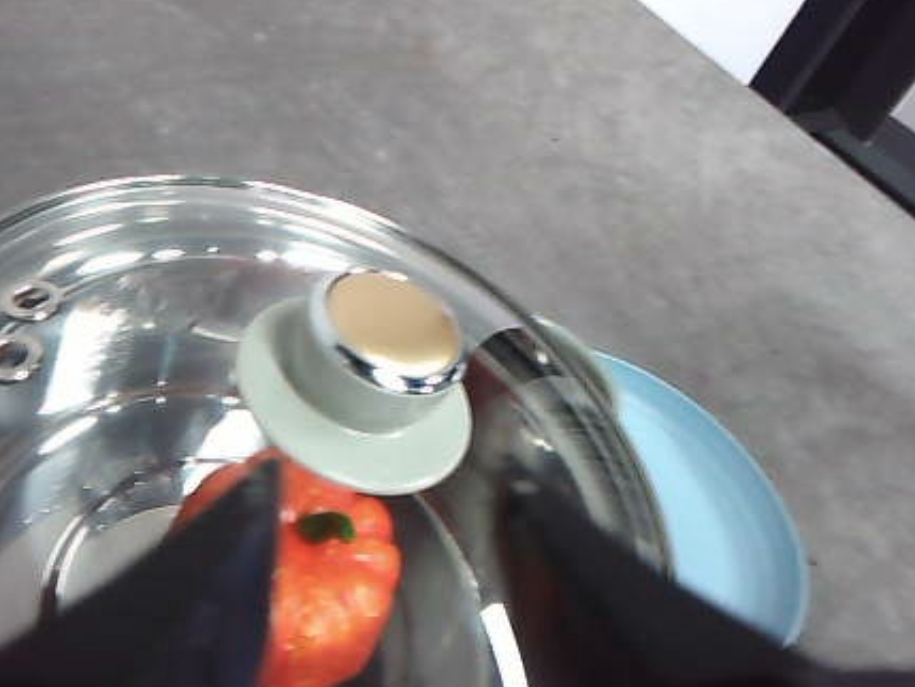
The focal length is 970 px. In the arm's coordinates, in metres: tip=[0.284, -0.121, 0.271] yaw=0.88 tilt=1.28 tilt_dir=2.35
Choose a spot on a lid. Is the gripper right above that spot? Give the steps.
Lid: at (265, 421)
Spot straight below the gripper: below the image
Offset right in the image ≈ -0.005 m
Offset up in the image ≈ 0.089 m
Image right, in the arm's axes = (cos(yaw), sin(yaw)) = (cos(0.88), sin(0.88)) = (0.637, 0.771)
Image up, in the arm's axes = (-sin(yaw), cos(yaw)) = (-0.771, 0.637)
Move = offset right × image right + offset up × image up = -0.005 × (0.637, 0.771) + 0.089 × (-0.771, 0.637) = (-0.072, 0.053) m
New position = tip + move = (0.284, -0.121) + (-0.072, 0.053) = (0.212, -0.068) m
Length of the move = √((-0.072)² + 0.053²) = 0.089 m
Lined up (within 0.02 m)? 0.089 ≥ 0.02, so no
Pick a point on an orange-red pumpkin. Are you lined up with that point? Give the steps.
Orange-red pumpkin: at (329, 579)
Spot straight below the gripper: below the image
Offset right in the image ≈ 0.031 m
Offset up in the image ≈ 0.092 m
Image right, in the arm's axes = (cos(yaw), sin(yaw)) = (cos(0.88), sin(0.88)) = (0.637, 0.771)
Image up, in the arm's axes = (-sin(yaw), cos(yaw)) = (-0.771, 0.637)
Move = offset right × image right + offset up × image up = 0.031 × (0.637, 0.771) + 0.092 × (-0.771, 0.637) = (-0.051, 0.083) m
New position = tip + move = (0.284, -0.121) + (-0.051, 0.083) = (0.233, -0.038) m
Length of the move = √((-0.051)² + 0.083²) = 0.097 m
Lined up (within 0.02 m)? 0.097 ≥ 0.02, so no
